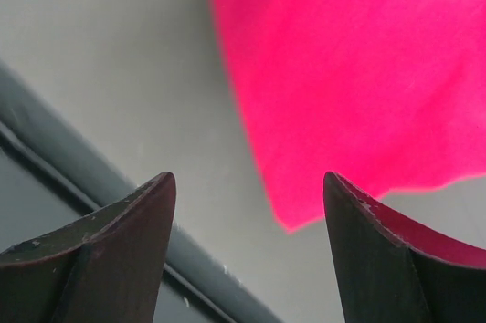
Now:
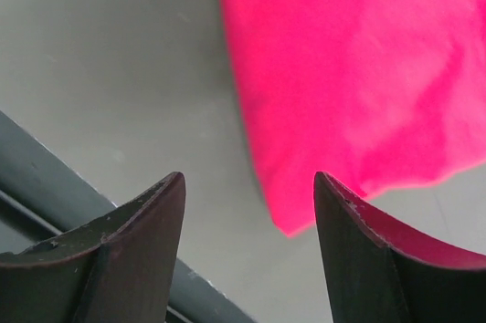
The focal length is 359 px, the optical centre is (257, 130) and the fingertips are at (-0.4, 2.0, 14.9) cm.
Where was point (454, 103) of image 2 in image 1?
[460, 109]
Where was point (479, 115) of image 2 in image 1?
out of view
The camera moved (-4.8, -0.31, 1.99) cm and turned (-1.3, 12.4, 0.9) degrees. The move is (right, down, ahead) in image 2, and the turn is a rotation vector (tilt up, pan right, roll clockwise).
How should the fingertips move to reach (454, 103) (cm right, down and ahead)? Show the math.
Match in image 1: (460, 109)
Lens distortion: small
Without the rotation = (460, 109) rotated by (1.3, -12.4, -0.9) degrees = (367, 101)
Shift in x = 367 - 454 = -87 px
Pixels from centre = 367 - 257 = 110 px
Depth = (focal length × move right - pixels from centre × move ahead) / shift = (359 × (-4.8) - 110 × 1.99) / (-87) = (-1723.2 - 218.9) / (-87) = -1942.1 / (-87) = 22.3 cm
Right of the camera ≈ 12.4 cm
Down from the camera ≈ -1.7 cm
Offset = (right, down, depth) - fingertips = (12.4, -1.7, 22.3) - (-0.4, 2.0, 14.9) = (12.8, -3.7, 7.4) cm
Between the fingers? no
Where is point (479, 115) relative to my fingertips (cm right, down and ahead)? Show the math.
Match in image 1: out of view, so can't triangulate
Estimated depth ≈ 23.0 cm
Right of the camera ≈ 14.4 cm
Down from the camera ≈ -1.0 cm
Offset = (right, down, depth) - fingertips = (14.4, -1.0, 23.0) - (-0.4, 2.0, 14.9) = (14.8, -3.0, 8.1) cm
Between the fingers? no
